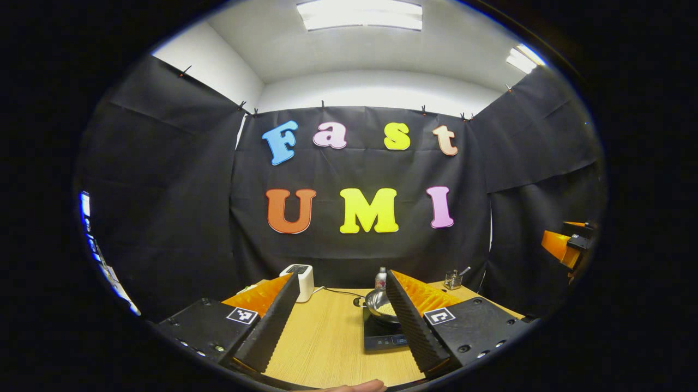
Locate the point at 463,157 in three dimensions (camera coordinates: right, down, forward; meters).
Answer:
(0.818, -0.341, 1.005)

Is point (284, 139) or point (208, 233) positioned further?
point (284, 139)

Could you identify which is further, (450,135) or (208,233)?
(450,135)

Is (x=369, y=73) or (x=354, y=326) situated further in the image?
(x=369, y=73)

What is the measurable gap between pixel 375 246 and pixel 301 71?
94.29 inches

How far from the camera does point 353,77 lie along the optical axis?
1.534 m

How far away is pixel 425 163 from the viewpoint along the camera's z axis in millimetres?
1066

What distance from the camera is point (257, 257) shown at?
2.915 feet

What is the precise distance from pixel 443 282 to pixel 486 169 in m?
0.908

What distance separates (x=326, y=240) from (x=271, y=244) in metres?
0.324

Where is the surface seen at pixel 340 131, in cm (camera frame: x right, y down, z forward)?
(-5.2, -52.5, 110.3)

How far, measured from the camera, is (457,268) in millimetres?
854

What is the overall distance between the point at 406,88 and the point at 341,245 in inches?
71.72

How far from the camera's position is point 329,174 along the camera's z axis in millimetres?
1028

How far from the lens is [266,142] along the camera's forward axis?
1050 millimetres

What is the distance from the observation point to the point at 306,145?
1060 millimetres

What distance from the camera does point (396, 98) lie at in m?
1.405

